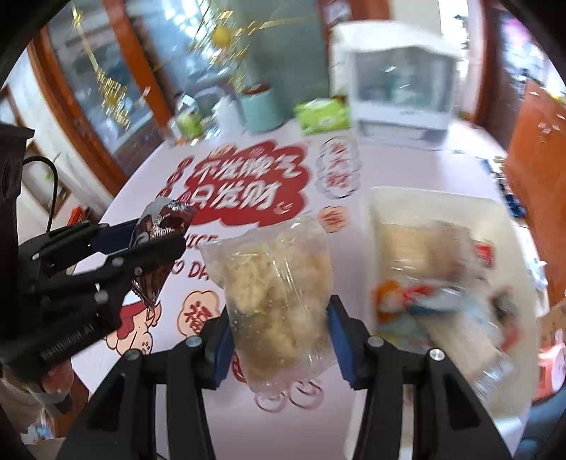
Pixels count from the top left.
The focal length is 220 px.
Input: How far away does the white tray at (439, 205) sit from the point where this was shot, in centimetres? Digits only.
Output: 23.1
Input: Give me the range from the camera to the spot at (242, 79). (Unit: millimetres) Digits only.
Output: 505
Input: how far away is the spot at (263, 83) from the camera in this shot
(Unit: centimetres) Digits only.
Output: 47.4
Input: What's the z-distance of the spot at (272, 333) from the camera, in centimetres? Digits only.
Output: 10.1
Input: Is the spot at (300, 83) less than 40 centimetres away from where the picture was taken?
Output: no
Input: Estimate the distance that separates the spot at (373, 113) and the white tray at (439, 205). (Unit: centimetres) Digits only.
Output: 24.5
